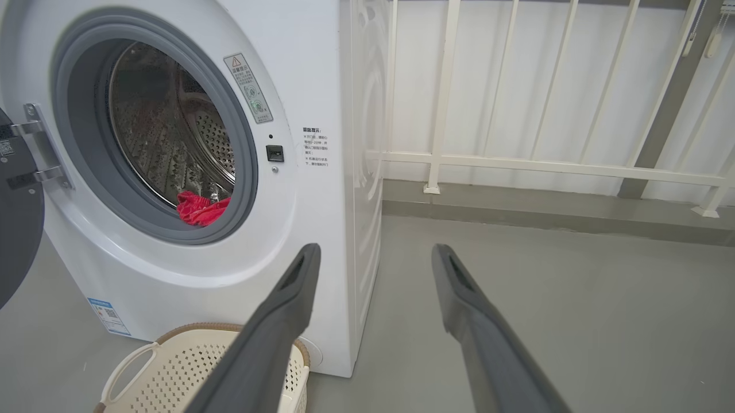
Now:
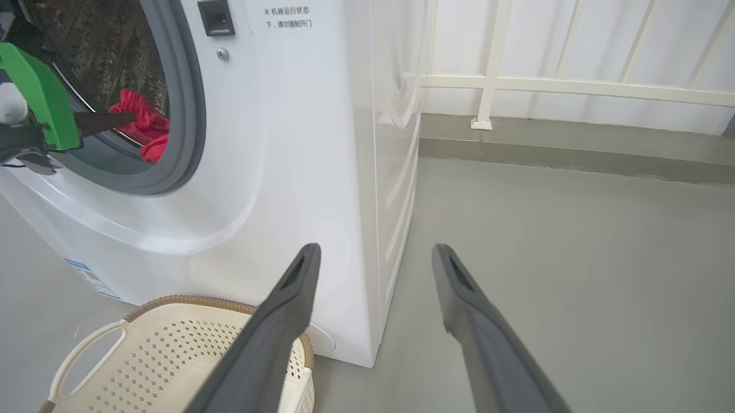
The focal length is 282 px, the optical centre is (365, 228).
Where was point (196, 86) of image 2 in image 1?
[253, 182]
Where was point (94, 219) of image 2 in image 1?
[138, 263]
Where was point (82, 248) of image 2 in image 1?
[116, 288]
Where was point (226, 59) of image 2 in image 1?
[276, 172]
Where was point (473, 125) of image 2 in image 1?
[425, 190]
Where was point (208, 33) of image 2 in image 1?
[268, 159]
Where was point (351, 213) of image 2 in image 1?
[341, 254]
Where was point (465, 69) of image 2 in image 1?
[417, 148]
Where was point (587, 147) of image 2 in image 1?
[512, 207]
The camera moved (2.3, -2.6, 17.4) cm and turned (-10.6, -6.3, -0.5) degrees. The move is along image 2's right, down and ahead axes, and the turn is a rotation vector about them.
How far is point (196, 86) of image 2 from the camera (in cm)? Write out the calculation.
In image 1: (253, 182)
Lens distortion: small
Without the rotation = (253, 182) rotated by (10.6, 6.3, 0.5) degrees = (284, 128)
Disparity in x = 284 - 196 = 88 px
Pixels from centre = 284 - 365 = -81 px
Depth = (focal length * move right - pixels from centre * move ahead) / disparity = (282 * 2.3 - (-81) * 17.4) / 88 = (648.6 - (-1409.4)) / 88 = 2058 / 88 = 23.4 cm
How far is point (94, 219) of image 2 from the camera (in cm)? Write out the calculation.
In image 1: (138, 263)
Lens distortion: too large to triangulate
Estimated depth: about 39.0 cm
